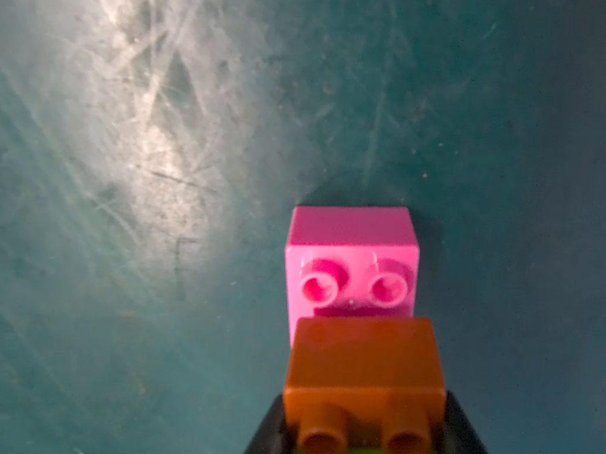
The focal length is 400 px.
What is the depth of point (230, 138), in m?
0.10
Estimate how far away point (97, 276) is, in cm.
11.5
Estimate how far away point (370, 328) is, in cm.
8.6
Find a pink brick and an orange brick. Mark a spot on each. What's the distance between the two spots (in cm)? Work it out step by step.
Pink brick: at (350, 247), depth ≈ 9.1 cm
Orange brick: at (365, 387), depth ≈ 7.6 cm
Offset across the image ≈ 2.4 cm
Depth offset = 9.1 − 7.6 = 1.5 cm
Total distance = √(offset across the image² + depth offset²) = √(2.4² + 1.5²) = 2.8 cm
